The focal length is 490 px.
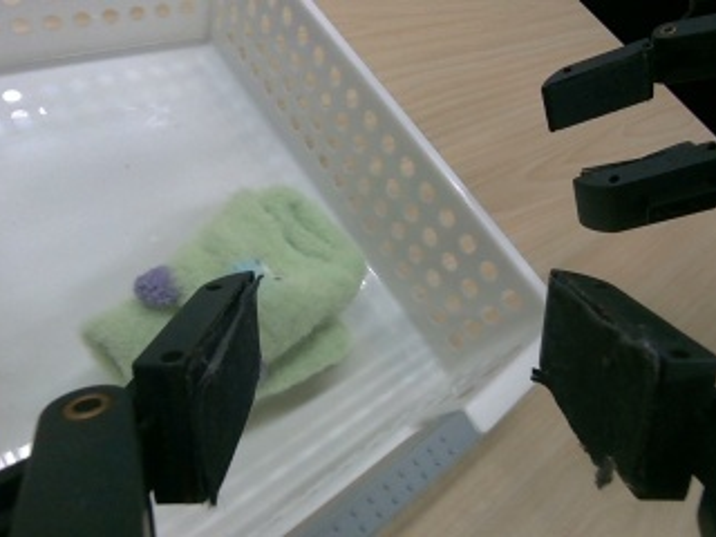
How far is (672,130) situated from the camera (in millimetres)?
463

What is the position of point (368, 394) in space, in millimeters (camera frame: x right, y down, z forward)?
(5, 62, 237)

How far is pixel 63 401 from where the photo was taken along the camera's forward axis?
68 mm

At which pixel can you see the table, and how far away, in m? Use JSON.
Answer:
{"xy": [473, 68], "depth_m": 0.407}

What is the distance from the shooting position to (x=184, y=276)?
18.7cm

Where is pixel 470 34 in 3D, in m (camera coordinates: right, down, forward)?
(0.101, -0.210, 0.433)

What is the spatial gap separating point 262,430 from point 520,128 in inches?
12.00

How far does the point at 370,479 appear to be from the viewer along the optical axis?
139 mm

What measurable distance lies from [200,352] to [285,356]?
13.3cm

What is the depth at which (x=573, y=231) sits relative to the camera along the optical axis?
0.346 m

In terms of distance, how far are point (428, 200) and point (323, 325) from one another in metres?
0.074

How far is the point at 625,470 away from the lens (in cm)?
7.0

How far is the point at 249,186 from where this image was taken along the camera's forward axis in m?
0.276

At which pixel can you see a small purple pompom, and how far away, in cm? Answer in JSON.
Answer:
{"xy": [157, 287], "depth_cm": 18.3}

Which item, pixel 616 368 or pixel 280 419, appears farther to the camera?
pixel 280 419

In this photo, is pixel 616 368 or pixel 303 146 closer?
pixel 616 368

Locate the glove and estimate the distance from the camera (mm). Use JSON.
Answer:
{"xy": [271, 278], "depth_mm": 198}

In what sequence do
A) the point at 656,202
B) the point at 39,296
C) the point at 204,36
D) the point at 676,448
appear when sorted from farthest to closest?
the point at 204,36 > the point at 39,296 > the point at 656,202 > the point at 676,448

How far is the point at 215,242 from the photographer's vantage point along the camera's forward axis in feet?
0.645

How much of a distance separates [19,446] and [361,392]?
14.0 cm
